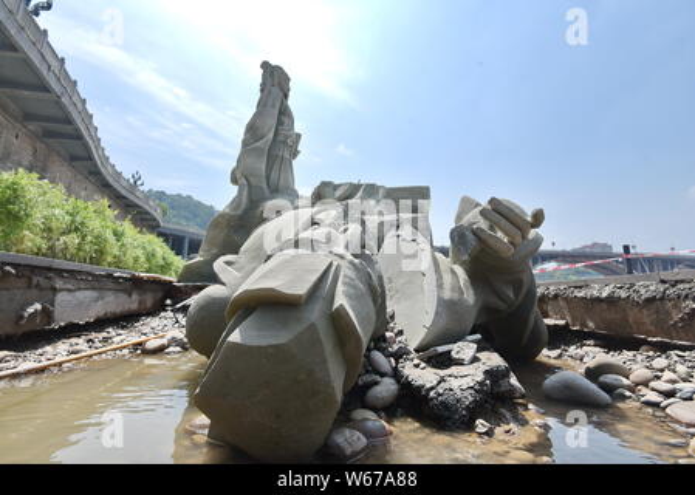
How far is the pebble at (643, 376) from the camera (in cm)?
287.5
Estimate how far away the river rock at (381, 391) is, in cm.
212.3
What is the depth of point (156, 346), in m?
3.53
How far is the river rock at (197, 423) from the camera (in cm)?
171.2
